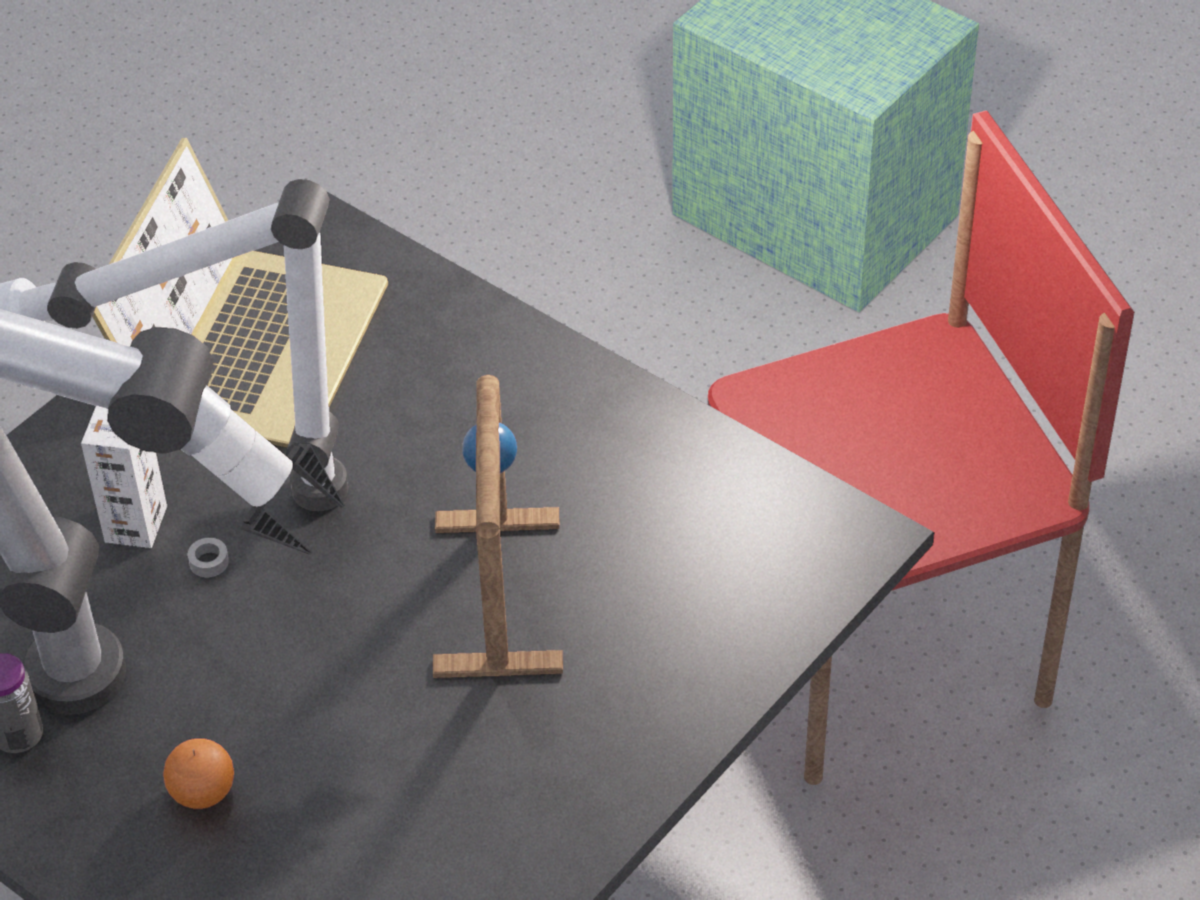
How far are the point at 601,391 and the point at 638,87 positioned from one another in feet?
4.988

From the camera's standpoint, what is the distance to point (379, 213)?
189.49 inches

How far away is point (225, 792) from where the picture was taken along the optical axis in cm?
316.9

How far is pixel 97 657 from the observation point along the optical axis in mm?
3287

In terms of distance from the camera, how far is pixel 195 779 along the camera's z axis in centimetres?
314.1

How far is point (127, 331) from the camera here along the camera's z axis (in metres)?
3.548

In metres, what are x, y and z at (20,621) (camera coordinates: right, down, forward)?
(-0.684, 0.202, 3.172)

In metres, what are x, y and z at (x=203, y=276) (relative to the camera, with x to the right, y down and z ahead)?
(-0.549, -0.240, 3.721)

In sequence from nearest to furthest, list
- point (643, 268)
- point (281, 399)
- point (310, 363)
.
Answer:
point (310, 363) → point (281, 399) → point (643, 268)

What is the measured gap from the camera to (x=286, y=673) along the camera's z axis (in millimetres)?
3326

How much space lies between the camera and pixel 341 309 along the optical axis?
373.1cm

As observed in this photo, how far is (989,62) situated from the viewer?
16.603 feet

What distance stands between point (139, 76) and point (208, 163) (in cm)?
29.1

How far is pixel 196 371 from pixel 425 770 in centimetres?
60.7

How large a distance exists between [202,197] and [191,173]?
4.2 centimetres

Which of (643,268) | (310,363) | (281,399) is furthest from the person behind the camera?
(643,268)

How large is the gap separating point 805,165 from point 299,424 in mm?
1366

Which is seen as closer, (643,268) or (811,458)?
(811,458)

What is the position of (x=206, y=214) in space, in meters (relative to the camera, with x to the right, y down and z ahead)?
(-0.546, -0.327, 3.729)

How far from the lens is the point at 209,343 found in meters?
3.690

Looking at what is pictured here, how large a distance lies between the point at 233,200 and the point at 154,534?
148.4cm

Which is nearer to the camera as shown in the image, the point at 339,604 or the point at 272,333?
the point at 339,604

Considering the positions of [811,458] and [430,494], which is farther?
[811,458]
